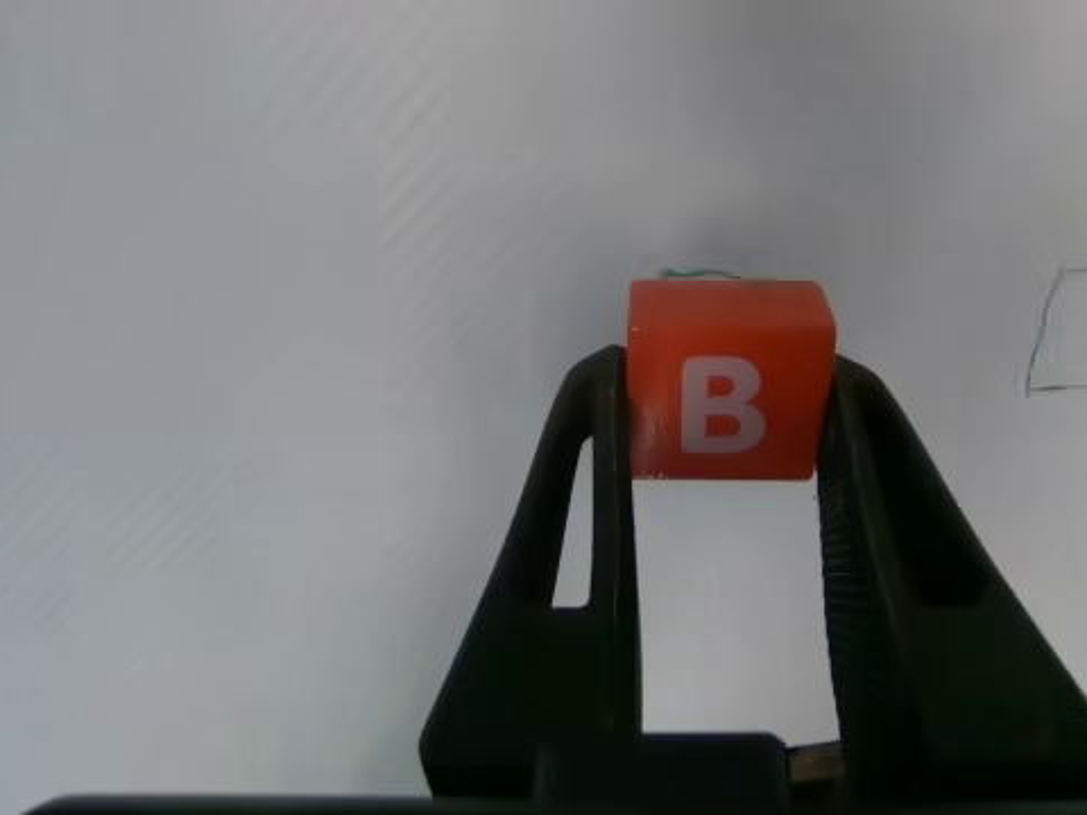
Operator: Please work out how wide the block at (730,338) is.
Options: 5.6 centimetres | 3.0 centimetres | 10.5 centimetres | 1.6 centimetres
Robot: 3.0 centimetres
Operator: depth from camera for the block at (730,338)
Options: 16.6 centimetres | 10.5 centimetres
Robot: 10.5 centimetres
